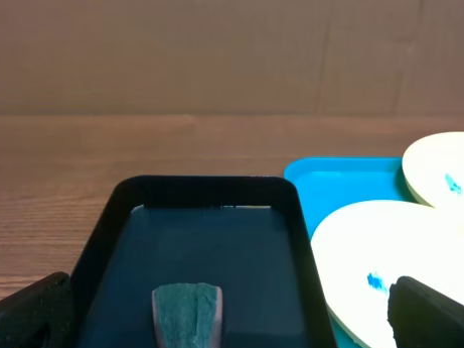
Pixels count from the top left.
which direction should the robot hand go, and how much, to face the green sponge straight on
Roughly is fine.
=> left by 1 inch and down by 5 inches
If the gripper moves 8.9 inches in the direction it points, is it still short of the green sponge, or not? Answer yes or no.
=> no
